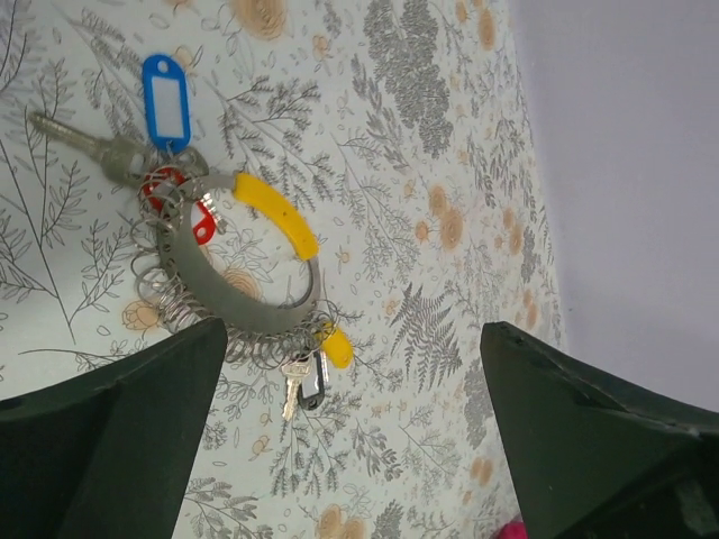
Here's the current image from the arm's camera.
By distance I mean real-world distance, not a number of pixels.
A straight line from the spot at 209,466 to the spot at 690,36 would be 0.606 m long.
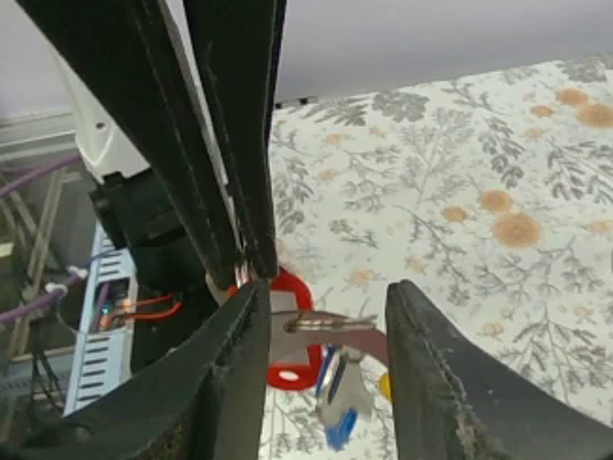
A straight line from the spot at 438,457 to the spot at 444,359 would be 0.023 m long.
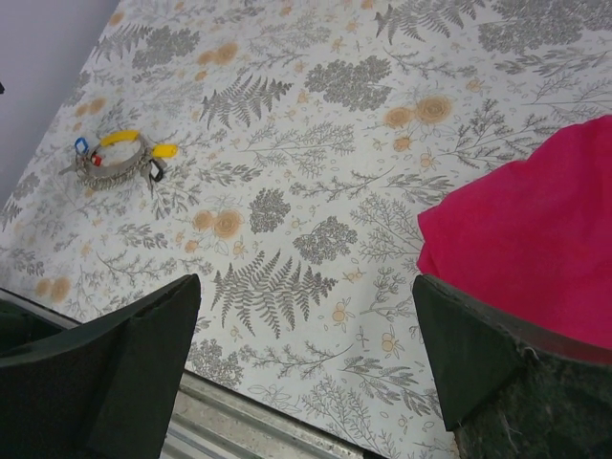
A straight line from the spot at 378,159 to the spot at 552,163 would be 0.175 m long.
